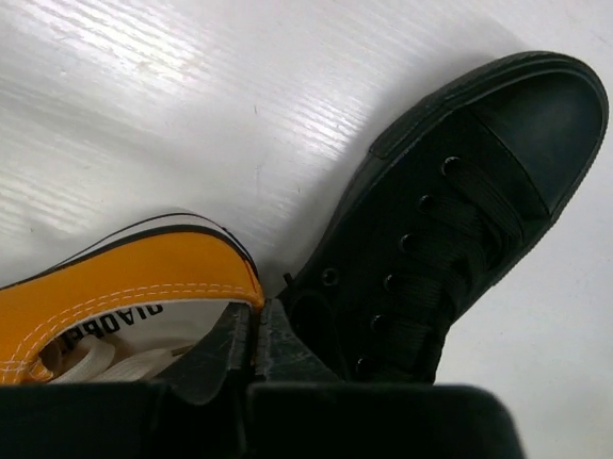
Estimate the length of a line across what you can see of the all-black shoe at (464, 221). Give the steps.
Physical size ≈ 8.0 cm
Opposite edges: (370, 149), (516, 261)
Apparent size = √((516 − 370)² + (261 − 149)²) = 184 px
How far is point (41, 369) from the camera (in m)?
0.17
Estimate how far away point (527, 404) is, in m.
0.27
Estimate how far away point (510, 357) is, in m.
0.25
